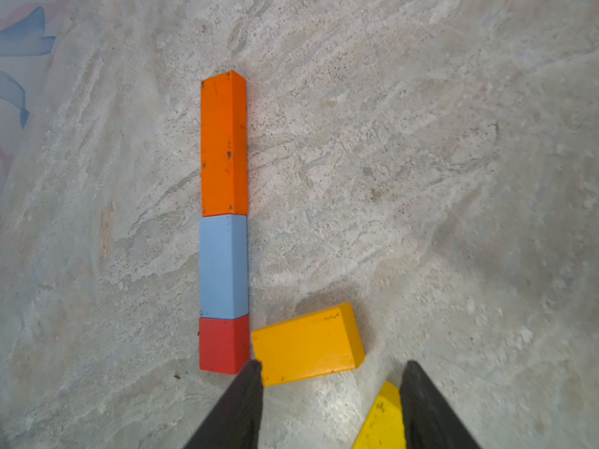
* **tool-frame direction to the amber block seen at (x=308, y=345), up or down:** down
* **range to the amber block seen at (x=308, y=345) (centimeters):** 15.8
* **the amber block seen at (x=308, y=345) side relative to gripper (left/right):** left
